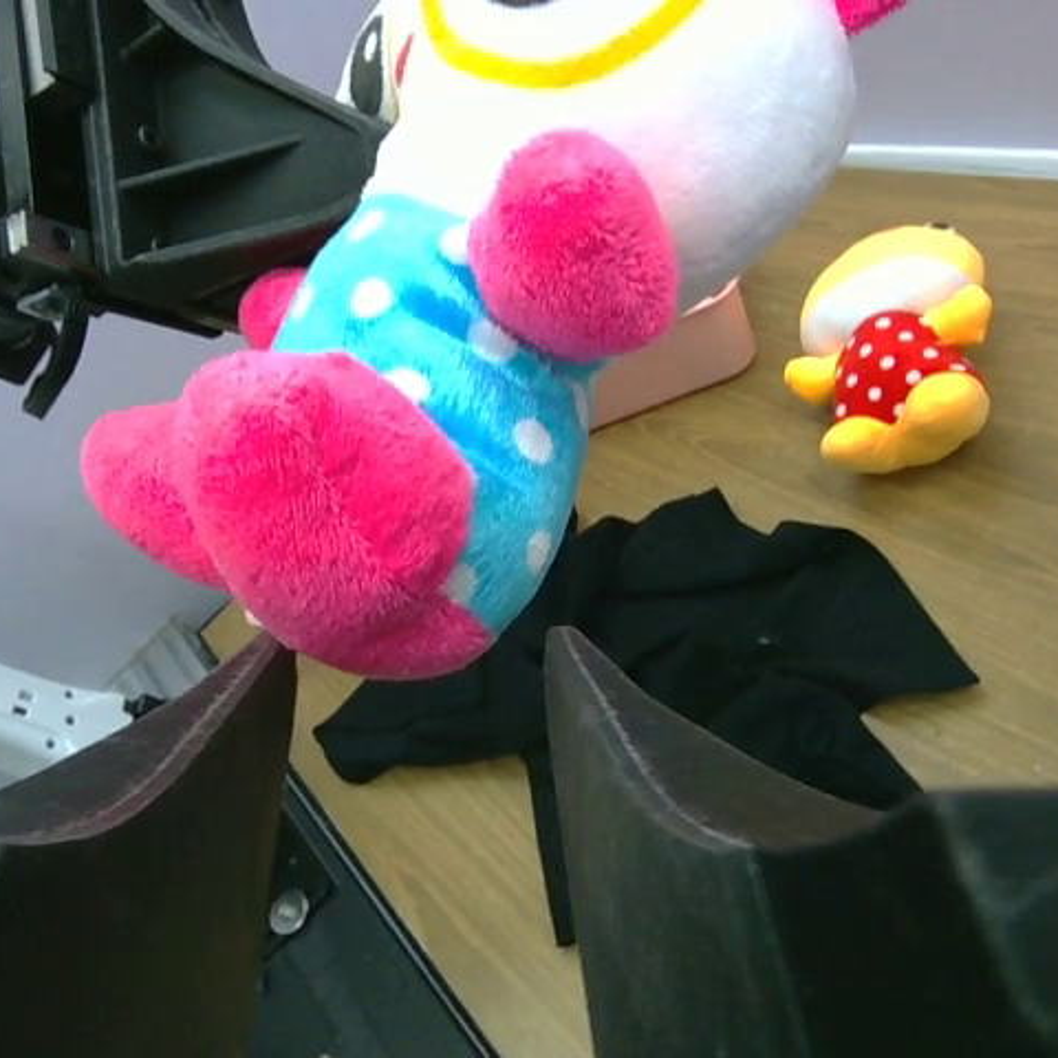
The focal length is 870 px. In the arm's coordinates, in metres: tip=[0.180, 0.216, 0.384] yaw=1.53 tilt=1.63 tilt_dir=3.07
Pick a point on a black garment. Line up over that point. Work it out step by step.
Black garment: pixel (787, 629)
Going straight down, the gripper lands at: (418, 648)
Offset right in the picture: about 0.037 m
Offset up in the picture: about 0.228 m
Picture right, in the arm's axes = (cos(yaw), sin(yaw)) = (cos(1.53), sin(1.53)) = (0.041, 0.999)
Picture up, in the arm's axes = (-sin(yaw), cos(yaw)) = (-0.999, 0.041)
Move = offset right * picture right + offset up * picture up = 0.037 * (0.041, 0.999) + 0.228 * (-0.999, 0.041) = (-0.226, 0.046) m
New position = tip + move = (0.180, 0.216) + (-0.226, 0.046) = (-0.046, 0.262) m
Distance to move = sqrt((-0.226)^2 + 0.046^2) = 0.231 m
Lined up already (within 0.02 m)? 0.231 >= 0.02, so no
